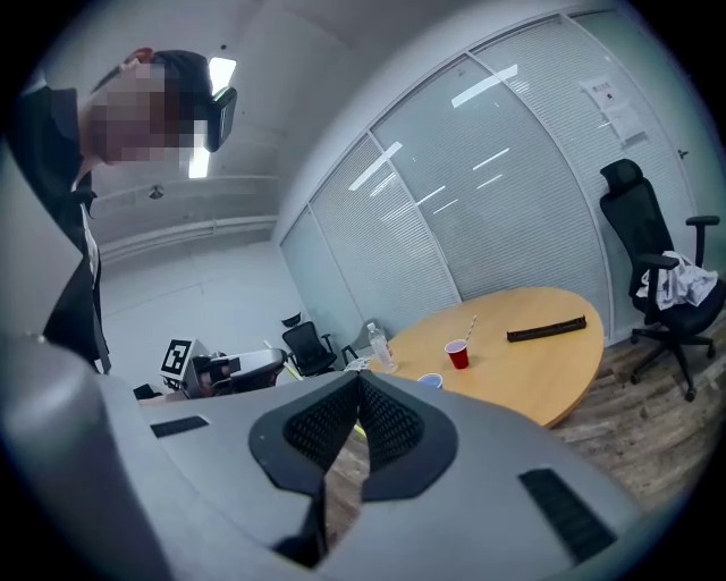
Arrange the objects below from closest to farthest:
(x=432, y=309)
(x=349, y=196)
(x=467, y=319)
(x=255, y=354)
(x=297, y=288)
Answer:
(x=255, y=354) < (x=467, y=319) < (x=432, y=309) < (x=349, y=196) < (x=297, y=288)

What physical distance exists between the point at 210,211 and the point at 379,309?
119.81 inches

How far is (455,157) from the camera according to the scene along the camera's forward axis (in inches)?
36.60

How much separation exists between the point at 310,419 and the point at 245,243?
324.6 centimetres

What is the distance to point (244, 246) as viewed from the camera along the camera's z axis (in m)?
2.501

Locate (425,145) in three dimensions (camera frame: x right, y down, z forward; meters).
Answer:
(0.467, -1.053, 1.016)

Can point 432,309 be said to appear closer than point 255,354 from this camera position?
No

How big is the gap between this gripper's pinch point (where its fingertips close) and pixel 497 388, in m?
0.456

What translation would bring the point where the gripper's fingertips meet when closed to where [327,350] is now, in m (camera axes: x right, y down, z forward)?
(-0.563, 0.948, 2.500)

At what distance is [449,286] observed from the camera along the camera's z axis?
125.3cm

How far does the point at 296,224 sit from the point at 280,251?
78.6 cm

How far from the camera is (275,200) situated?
2.467 meters

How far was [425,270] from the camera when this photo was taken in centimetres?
134.6

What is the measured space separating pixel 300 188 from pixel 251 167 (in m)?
1.177

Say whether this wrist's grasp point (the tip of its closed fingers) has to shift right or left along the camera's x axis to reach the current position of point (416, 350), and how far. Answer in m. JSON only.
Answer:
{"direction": "right", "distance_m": 0.264}

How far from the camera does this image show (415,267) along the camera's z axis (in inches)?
54.82

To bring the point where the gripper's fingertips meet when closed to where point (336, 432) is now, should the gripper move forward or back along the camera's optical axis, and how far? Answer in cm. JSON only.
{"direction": "back", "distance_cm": 3.0}

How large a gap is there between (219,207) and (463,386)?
3.576 m

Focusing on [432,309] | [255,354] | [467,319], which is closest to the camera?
[255,354]

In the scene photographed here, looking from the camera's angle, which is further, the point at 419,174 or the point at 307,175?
the point at 307,175

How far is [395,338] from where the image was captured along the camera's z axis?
1.064m

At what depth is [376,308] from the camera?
1.803 meters

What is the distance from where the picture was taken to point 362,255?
5.610 feet

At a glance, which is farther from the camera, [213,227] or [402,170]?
[213,227]

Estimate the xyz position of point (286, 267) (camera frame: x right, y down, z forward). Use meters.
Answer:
(-1.342, -0.353, 2.841)

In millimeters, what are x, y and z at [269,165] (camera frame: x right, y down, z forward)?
(-1559, -2038, 2284)

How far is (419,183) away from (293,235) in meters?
1.942
